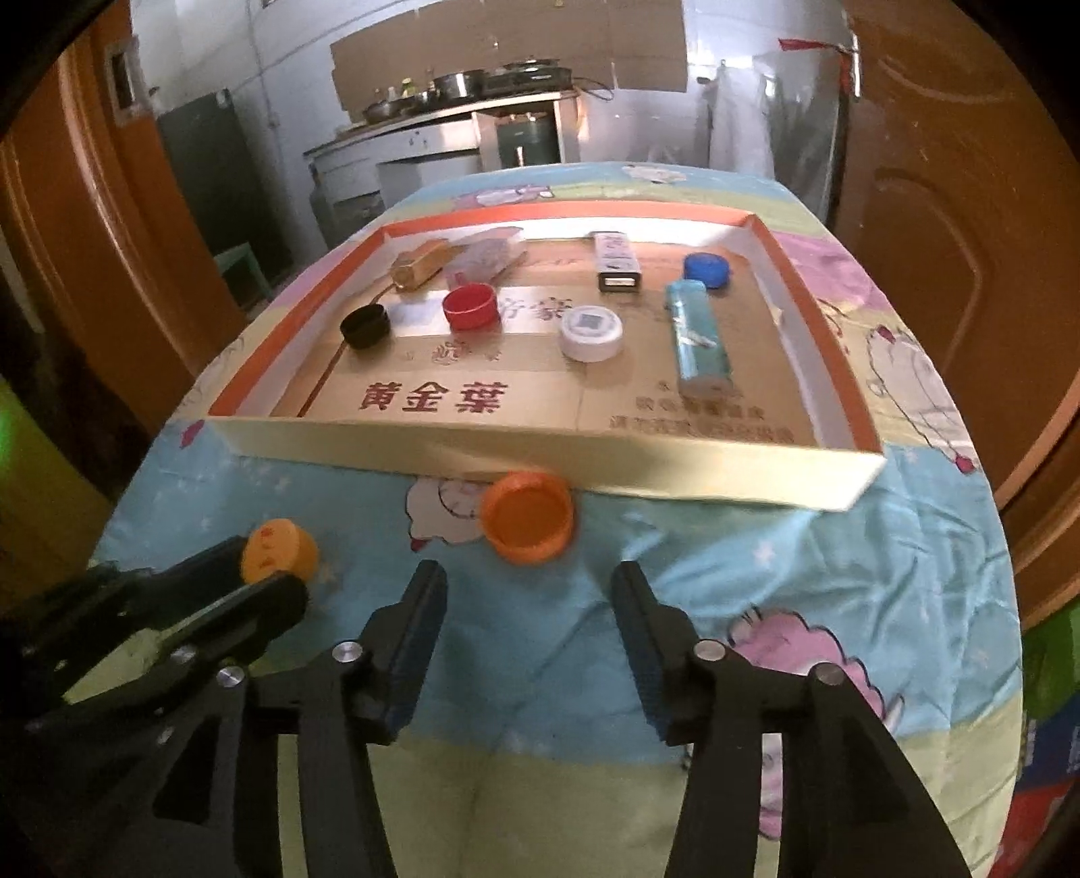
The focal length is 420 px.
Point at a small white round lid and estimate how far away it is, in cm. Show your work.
Position in the image: (590, 333)
Opposite edges: (559, 333), (622, 333)
Apparent span = 622 − 559 = 63 px
Actual span ≈ 2.9 cm
Depth = focal length × actual span ÷ apparent span = 420 × 2.9 ÷ 63 = 19.3 cm
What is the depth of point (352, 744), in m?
0.052
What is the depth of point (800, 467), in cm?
11.2
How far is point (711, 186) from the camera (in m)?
0.379
